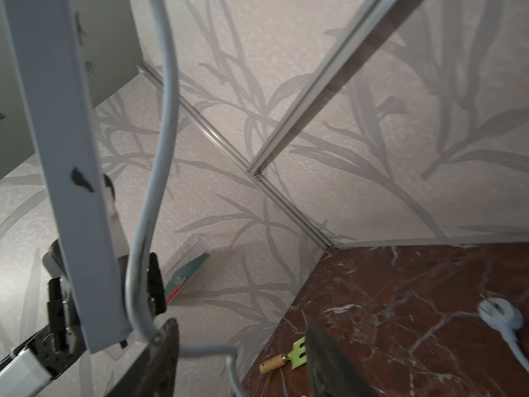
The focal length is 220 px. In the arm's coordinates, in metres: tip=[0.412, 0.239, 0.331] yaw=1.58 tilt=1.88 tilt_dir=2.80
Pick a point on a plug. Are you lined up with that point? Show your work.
Plug: at (499, 313)
Where the gripper would land if it went straight down: (241, 327)
Error right in the image ≈ 0.169 m
Error up in the image ≈ 0.193 m
Image right, in the arm's axes = (cos(yaw), sin(yaw)) = (cos(1.58), sin(1.58)) = (-0.009, 1.000)
Image up, in the arm's axes = (-sin(yaw), cos(yaw)) = (-1.000, -0.009)
Move = error right × image right + error up × image up = 0.169 × (-0.009, 1.000) + 0.193 × (-1.000, -0.009) = (-0.195, 0.167) m
Target = tip + move = (0.412, 0.239) + (-0.195, 0.167) = (0.217, 0.406) m
Distance to move = √((-0.195)² + 0.167²) = 0.257 m
Lined up (within 0.02 m)? 0.257 ≥ 0.02, so no
